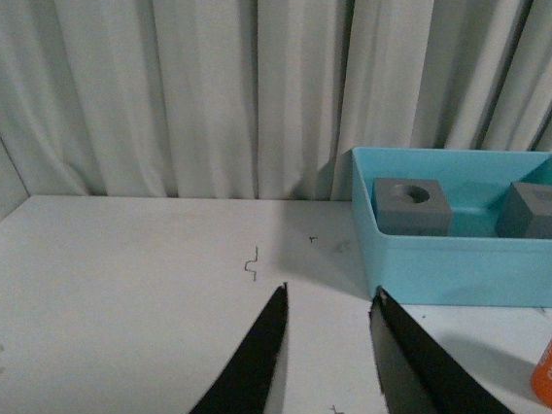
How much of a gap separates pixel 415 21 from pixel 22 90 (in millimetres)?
542

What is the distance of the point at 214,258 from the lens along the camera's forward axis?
53.1cm

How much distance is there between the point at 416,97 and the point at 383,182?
133 mm

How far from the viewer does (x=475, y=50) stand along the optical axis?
51.4 centimetres

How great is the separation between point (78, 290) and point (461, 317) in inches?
18.13

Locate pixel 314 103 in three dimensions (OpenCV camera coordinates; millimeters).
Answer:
(56, -149, 557)

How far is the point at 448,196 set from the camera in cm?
62.4

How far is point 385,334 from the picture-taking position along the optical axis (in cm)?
8.4

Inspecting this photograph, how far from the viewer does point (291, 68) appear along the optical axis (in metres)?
0.520

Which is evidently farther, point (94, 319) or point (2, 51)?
point (2, 51)

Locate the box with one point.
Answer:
[482, 261]

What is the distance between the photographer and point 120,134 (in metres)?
0.587

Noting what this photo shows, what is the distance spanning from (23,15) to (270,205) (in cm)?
42.2

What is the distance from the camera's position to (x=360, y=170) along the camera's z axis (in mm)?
522

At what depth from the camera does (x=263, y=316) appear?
85mm

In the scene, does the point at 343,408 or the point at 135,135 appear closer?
the point at 343,408

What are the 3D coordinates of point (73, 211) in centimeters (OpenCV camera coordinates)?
(-32.5, 0.7, 63.0)

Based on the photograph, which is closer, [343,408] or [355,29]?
[343,408]
